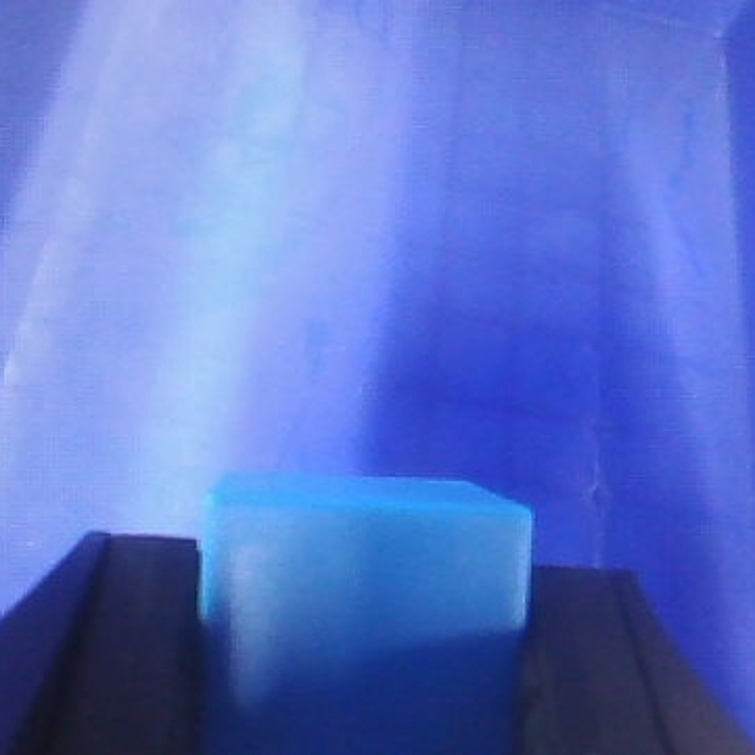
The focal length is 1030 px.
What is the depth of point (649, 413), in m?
0.368
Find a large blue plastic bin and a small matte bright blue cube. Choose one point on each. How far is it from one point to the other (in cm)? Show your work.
Large blue plastic bin: at (739, 327), depth ≈ 39.1 cm
Small matte bright blue cube: at (362, 651), depth ≈ 9.7 cm
Gap across the image ≈ 15.8 cm
Depth gap = 39.1 - 9.7 = 29.4 cm
Straight-line distance = √(gap across the image² + depth gap²) = √(15.8² + 29.4²) = 33.4 cm
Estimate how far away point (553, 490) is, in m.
0.348
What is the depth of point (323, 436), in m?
0.342
